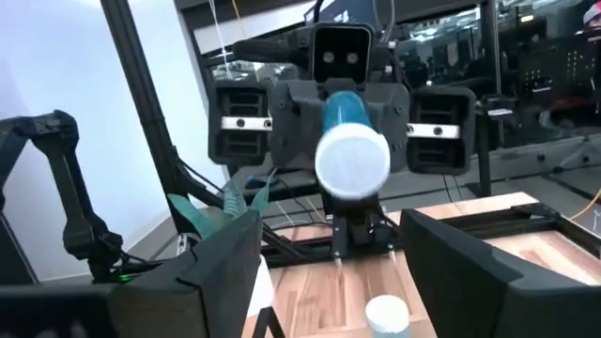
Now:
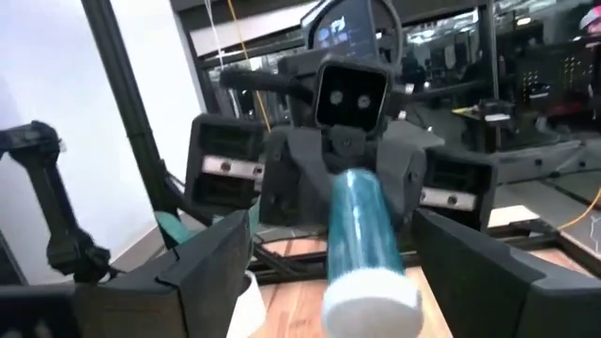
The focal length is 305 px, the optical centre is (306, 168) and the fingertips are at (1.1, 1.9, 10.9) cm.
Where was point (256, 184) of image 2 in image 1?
[268, 136]
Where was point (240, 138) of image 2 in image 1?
[251, 102]
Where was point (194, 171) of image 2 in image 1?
[215, 129]
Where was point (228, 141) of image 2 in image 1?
[241, 104]
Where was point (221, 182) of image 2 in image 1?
[237, 141]
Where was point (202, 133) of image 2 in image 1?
[218, 98]
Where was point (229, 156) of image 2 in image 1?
[243, 116]
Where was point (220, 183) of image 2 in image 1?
[237, 142]
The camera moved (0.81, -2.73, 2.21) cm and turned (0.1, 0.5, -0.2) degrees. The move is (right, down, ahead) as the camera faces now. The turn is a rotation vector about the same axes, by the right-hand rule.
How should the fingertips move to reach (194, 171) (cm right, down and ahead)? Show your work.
Same point in image 1: (215, 129)
Lens distortion: small
Without the rotation = (215, 129) rotated by (-0.1, -0.5, 0.2) degrees = (212, 129)
Shift in y = 129 − 171 = -42 px
Pixels from centre = 129 − 168 = -39 px
Depth = (focal length × move down − pixels from centre × move ahead) ÷ shift = (305 × (-2.73) − (-39) × 2.21) ÷ (-42) = (-832.65 − (-86.19)) ÷ (-42) = -746.46 ÷ (-42) = 17.8 cm
Right of the camera = (x − centre x) × depth ÷ focal length = (194 − 306) × 17.8 ÷ 305 = -6.5 cm
Down from the camera = (y − centre y) × depth ÷ focal length = (171 − 168) × 17.8 ÷ 305 = 0.2 cm
From the fingertips = (right, down, depth) − fingertips = (-6.5, 0.2, 17.8) − (1.1, 1.9, 10.9) = (-7.6, -1.7, 6.9) cm
Between the fingers? no
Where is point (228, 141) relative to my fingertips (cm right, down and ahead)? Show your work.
Same point in image 1: (241, 104)
Lens distortion: small
Without the rotation = (241, 104) rotated by (-0.1, -0.5, 0.2) degrees = (238, 104)
Shift in y = 104 − 141 = -37 px
Pixels from centre = 104 − 168 = -64 px
Depth = (focal length × move down − pixels from centre × move ahead) ÷ shift = (305 × (-2.73) − (-64) × 2.21) ÷ (-37) = (-832.65 − (-141.44)) ÷ (-37) = -691.21 ÷ (-37) = 18.7 cm
Right of the camera = (x − centre x) × depth ÷ focal length = (228 − 306) × 18.7 ÷ 305 = -4.8 cm
Down from the camera = (y − centre y) × depth ÷ focal length = (141 − 168) × 18.7 ÷ 305 = -1.7 cm
From the fingertips = (right, down, depth) − fingertips = (-4.8, -1.7, 18.7) − (1.1, 1.9, 10.9) = (-5.9, -3.6, 7.8) cm
Between the fingers? no
